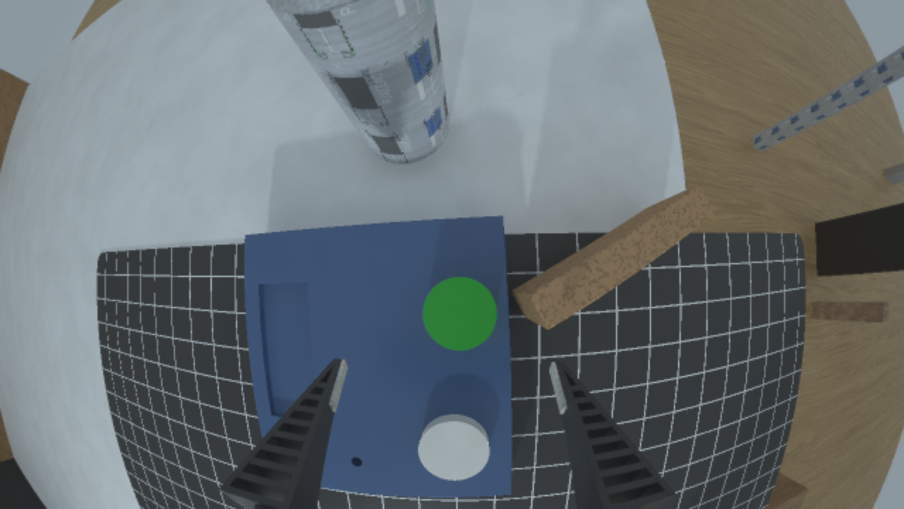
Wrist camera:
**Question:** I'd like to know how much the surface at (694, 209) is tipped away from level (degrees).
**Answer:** about 0 degrees

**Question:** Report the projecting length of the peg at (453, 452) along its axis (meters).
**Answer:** about 0.009 meters

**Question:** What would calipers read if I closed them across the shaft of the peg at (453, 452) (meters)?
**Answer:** about 0.036 meters

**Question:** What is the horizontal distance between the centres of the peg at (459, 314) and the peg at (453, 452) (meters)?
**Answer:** about 0.072 meters

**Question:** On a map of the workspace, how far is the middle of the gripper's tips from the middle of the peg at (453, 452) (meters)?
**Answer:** about 0.055 meters

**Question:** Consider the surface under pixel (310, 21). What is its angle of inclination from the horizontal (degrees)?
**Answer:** about 90 degrees

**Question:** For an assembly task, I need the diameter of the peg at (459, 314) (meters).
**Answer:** about 0.034 meters

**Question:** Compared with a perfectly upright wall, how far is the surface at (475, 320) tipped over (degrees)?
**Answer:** about 90 degrees

